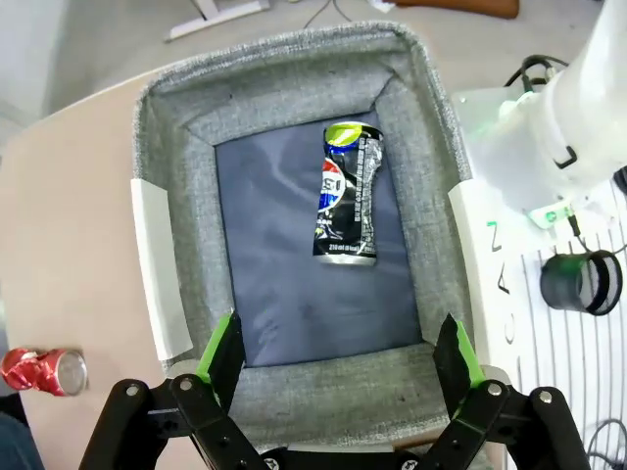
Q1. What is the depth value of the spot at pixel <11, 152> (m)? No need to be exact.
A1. 0.37 m

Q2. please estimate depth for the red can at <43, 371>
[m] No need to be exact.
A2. 0.29 m

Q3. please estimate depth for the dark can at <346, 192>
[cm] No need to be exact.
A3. 27 cm

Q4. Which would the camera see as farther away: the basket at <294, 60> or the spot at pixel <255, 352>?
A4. the spot at pixel <255, 352>

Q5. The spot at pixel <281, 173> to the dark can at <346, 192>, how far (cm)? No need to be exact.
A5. 8 cm

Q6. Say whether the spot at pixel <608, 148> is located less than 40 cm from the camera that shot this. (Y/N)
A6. Y

